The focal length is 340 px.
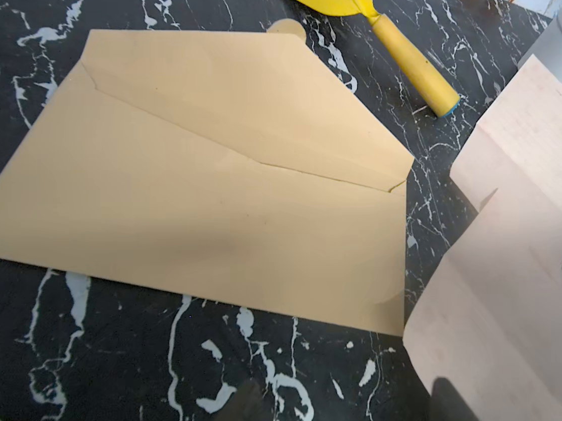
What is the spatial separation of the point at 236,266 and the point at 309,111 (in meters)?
0.102

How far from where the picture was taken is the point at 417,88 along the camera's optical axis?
0.289 meters

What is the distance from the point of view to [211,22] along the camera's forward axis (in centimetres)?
25.9

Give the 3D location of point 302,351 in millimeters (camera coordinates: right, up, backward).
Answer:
(13, -71, -184)

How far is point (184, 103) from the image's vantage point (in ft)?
0.710

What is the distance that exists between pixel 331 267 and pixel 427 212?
0.099 metres

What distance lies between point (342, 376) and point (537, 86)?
34.5cm

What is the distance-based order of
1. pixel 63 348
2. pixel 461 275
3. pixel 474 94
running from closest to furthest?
pixel 63 348, pixel 461 275, pixel 474 94

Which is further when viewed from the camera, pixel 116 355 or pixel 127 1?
pixel 127 1

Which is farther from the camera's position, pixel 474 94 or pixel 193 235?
pixel 474 94

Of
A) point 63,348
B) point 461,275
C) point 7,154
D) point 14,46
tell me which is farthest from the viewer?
point 461,275

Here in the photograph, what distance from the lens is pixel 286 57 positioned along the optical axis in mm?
208

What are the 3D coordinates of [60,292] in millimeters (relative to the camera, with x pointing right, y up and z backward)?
(-93, -34, -169)

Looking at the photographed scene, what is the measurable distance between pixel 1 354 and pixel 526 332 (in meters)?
0.304

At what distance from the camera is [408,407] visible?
18.5 cm

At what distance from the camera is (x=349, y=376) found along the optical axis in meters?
0.184

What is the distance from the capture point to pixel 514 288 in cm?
24.1

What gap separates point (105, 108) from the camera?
207 mm

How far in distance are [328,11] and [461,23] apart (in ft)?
0.748

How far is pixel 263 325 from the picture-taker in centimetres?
18.4

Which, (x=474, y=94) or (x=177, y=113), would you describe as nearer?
(x=177, y=113)

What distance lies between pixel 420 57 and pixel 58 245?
11.15 inches

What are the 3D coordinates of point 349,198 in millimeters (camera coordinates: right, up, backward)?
(48, 8, -229)
